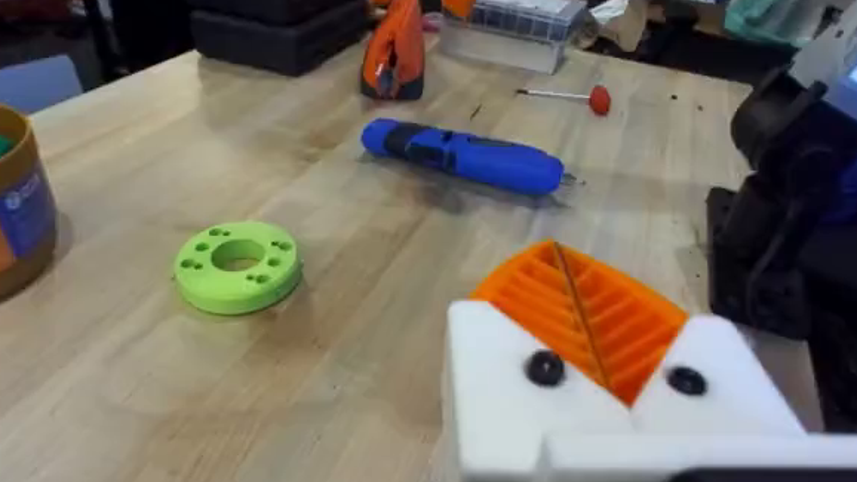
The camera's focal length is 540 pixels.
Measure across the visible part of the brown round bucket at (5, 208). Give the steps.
Real size ≈ 13.7 cm
Edges: (5, 107), (5, 295)
Apparent size = 295 − 107 = 188 px
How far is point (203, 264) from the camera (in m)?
0.387
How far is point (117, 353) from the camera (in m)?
0.344
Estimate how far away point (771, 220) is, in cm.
43.6
